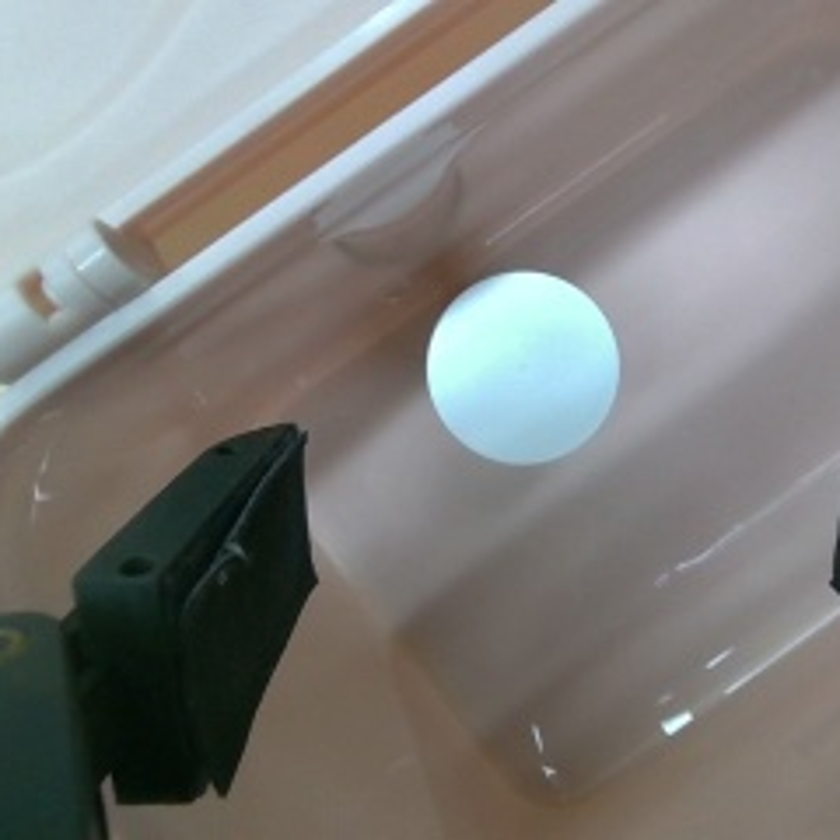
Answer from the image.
Q: From this photo, how wide is the white round-capped bottle? (Unit: inches)
A: 1.6 inches
Q: What depth would a depth sensor at the camera report for the white round-capped bottle? (Unit: inches)
A: 6.2 inches
